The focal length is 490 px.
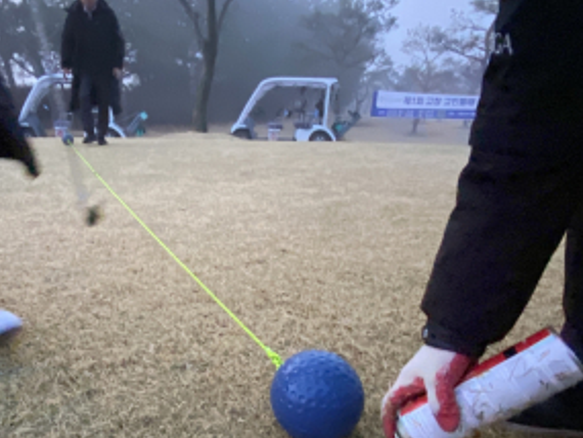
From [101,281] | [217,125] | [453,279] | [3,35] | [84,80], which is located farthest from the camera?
[217,125]

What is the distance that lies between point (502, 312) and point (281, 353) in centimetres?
48

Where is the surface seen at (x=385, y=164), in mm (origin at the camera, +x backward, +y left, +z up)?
(-4368, -733, 392)

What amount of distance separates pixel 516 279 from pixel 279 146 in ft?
16.6

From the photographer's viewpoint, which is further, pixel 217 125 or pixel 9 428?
pixel 217 125

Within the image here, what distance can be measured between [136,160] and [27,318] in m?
2.68

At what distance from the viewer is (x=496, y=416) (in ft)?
1.94

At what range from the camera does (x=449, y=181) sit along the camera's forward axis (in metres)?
3.53

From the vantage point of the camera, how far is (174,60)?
12044 millimetres

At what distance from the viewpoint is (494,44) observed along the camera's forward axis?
0.63 m

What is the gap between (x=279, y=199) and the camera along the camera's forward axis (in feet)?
8.17

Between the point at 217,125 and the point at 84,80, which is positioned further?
the point at 217,125

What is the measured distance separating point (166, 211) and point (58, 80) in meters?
0.67

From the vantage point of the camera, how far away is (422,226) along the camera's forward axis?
211 centimetres

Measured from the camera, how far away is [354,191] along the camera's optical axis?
2.88 m

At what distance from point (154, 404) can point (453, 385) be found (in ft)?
1.53

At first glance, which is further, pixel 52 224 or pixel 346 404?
pixel 52 224

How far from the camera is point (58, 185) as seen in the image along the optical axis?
2.56m

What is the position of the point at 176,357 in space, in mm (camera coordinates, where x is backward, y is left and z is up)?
(-916, 229, -276)

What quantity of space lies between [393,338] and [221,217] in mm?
1133

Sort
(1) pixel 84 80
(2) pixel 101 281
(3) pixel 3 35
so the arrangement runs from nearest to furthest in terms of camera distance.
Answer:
(2) pixel 101 281
(3) pixel 3 35
(1) pixel 84 80

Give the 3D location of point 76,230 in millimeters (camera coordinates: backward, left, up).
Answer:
(-1732, 795, -50)

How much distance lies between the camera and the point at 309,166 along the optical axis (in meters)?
3.82
